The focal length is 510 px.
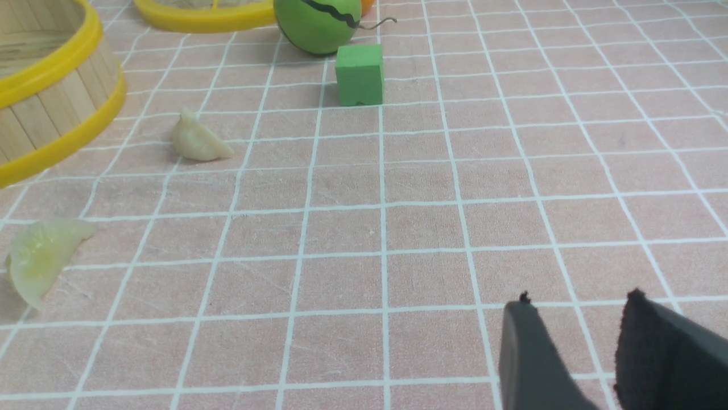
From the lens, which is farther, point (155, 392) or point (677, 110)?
point (677, 110)

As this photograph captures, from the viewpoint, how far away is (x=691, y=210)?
0.30m

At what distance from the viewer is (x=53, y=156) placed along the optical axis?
1.232 ft

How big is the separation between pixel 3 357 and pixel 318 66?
32.1cm

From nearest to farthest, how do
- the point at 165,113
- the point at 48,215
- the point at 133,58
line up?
the point at 48,215 → the point at 165,113 → the point at 133,58

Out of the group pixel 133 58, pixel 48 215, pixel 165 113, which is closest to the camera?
pixel 48 215

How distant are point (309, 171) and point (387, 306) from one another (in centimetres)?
12.7

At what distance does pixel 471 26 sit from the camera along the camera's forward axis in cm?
50.7

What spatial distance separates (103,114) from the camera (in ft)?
1.33

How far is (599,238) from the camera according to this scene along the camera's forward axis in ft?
0.97

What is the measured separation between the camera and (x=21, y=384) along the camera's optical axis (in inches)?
9.79

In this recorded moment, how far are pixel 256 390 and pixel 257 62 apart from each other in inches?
12.95

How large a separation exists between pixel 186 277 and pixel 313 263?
0.07 metres

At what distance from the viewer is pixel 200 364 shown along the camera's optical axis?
0.822 feet

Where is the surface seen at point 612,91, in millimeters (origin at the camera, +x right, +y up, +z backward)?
(186, 96, -405)

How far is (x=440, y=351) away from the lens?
0.25 m

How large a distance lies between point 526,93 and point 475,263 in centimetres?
18.8

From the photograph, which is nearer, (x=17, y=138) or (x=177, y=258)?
(x=177, y=258)

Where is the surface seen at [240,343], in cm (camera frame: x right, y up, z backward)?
(-6.7, -6.4, -25.8)

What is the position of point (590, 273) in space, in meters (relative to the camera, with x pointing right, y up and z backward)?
(0.115, -0.031, -0.277)

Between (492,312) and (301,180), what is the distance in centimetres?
15.7

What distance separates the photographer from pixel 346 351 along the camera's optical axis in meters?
0.25

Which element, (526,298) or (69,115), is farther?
(69,115)
